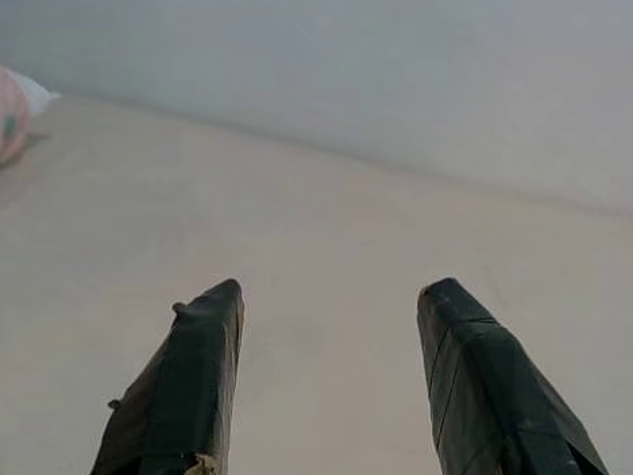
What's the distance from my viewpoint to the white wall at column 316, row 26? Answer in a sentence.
The white wall at column 316, row 26 has a depth from the camera of 0.808 m.

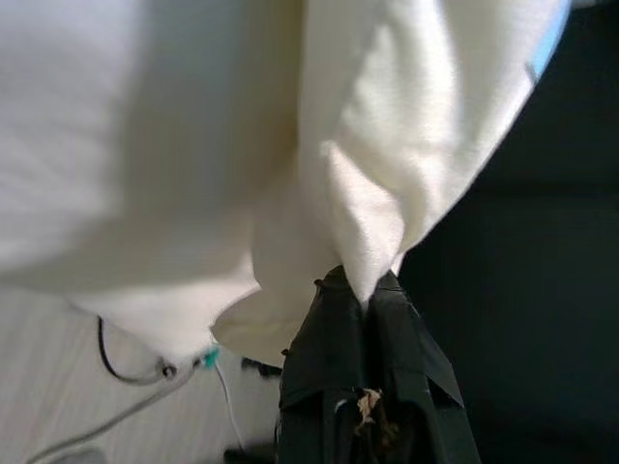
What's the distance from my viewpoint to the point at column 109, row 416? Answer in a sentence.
The point at column 109, row 416 has a depth from the camera of 0.638 m.

